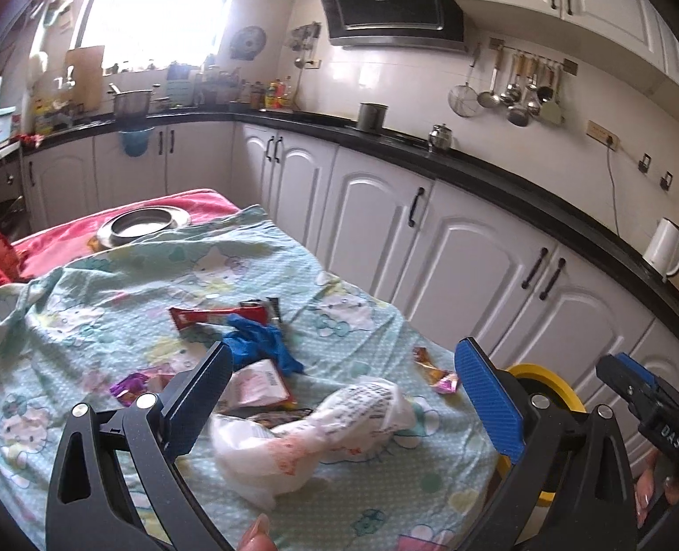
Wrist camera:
Q1. which is nearer, the spot at (551,306) or the spot at (454,458)
A1. spot at (454,458)

Q2. Depth-wise, the spot at (404,252) or the spot at (226,290): which comes first?
A2. spot at (226,290)

Q3. Find which of the spot at (332,190) and the spot at (235,287) lies farther from the camera.
A3. spot at (332,190)

Q4. What is the direct line distance between the spot at (332,190) and the spot at (551,306), in centimetres?
A4. 84.4

Q5. How much distance separates the camera from the spot at (409,124), in centimetres?
A5. 123.5

